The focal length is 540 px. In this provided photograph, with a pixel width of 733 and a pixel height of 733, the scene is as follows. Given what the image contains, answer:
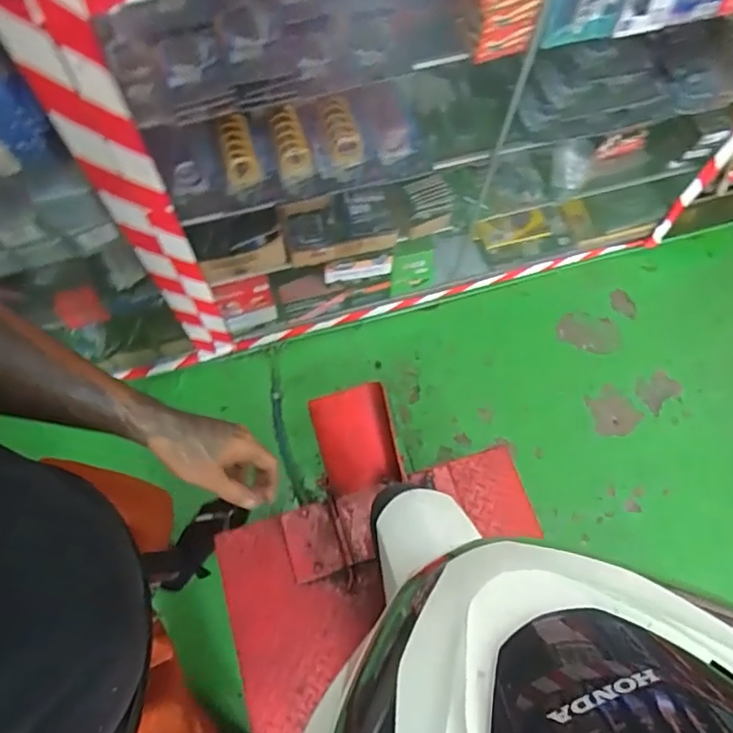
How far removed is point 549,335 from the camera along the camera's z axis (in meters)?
1.509

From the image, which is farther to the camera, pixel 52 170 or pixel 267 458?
pixel 52 170

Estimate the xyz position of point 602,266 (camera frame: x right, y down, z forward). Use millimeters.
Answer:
(695, -295, 1598)

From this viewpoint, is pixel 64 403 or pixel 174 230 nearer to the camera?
pixel 64 403

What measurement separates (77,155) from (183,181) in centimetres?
25.4

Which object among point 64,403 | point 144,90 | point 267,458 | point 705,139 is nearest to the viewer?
point 64,403

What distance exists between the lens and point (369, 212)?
3.894 feet

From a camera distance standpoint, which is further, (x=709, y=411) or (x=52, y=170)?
(x=709, y=411)

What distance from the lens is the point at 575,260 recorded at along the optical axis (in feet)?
5.184

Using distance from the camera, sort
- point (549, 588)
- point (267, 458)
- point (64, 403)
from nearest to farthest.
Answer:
1. point (549, 588)
2. point (64, 403)
3. point (267, 458)

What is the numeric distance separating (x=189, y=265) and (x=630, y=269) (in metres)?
1.245

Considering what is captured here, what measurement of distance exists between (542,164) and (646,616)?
1.229 m

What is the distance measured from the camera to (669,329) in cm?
152.9

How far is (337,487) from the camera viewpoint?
1.190m

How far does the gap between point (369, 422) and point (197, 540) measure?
50.8 cm

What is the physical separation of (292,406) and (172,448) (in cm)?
90.7

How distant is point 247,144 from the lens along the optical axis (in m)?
1.003

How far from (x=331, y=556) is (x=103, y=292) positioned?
738mm

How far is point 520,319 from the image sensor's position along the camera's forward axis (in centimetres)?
152.1

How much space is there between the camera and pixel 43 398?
47.8cm

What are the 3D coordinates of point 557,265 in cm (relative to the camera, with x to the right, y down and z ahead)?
(55.1, -29.3, 156.5)

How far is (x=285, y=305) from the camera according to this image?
137.5 centimetres

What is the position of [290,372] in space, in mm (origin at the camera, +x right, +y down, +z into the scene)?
(-206, 15, 1476)
